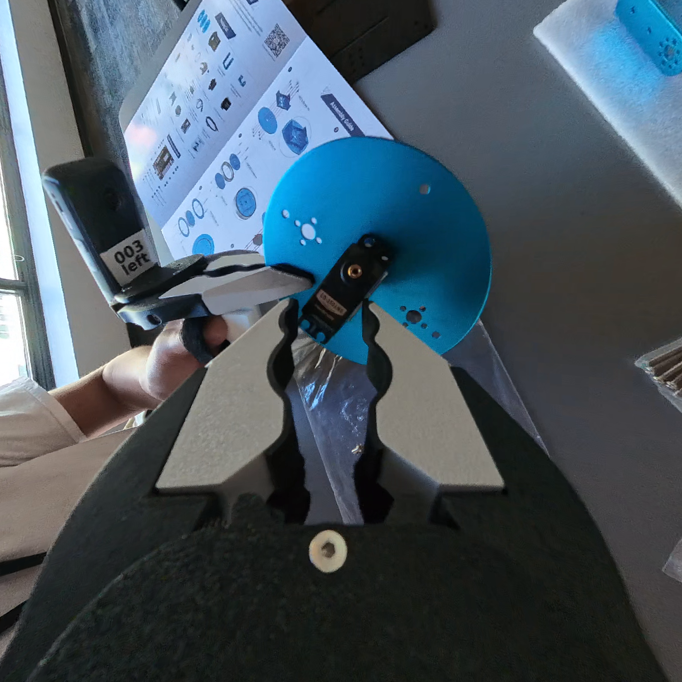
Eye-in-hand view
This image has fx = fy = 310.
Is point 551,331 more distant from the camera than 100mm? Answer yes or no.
Yes.

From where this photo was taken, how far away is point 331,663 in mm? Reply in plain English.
Point 331,663 lies at roughly 40mm from the camera.

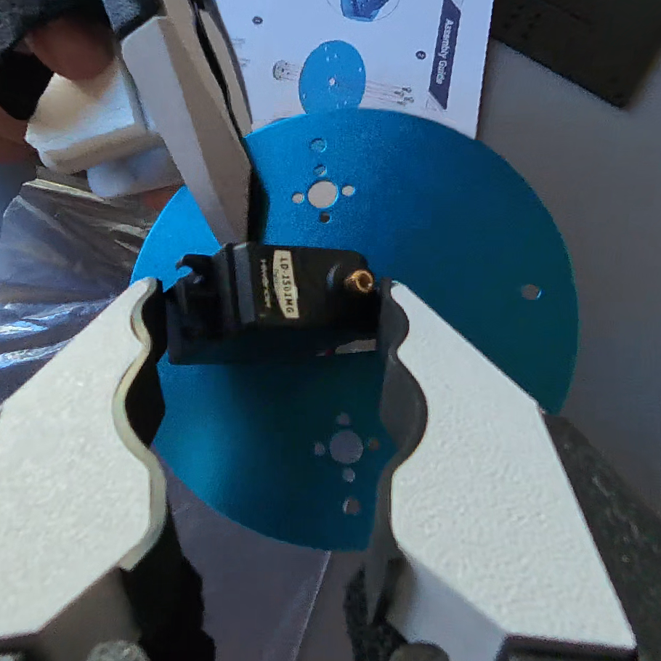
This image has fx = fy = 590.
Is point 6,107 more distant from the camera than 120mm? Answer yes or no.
Yes.

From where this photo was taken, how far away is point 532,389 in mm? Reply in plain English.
Point 532,389 lies at roughly 143mm from the camera.

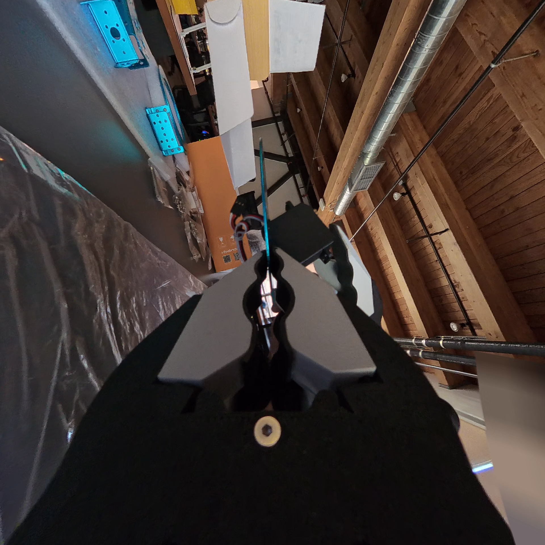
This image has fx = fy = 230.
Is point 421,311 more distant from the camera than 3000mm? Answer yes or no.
Yes.

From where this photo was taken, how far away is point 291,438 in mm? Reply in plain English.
Point 291,438 lies at roughly 49mm from the camera.

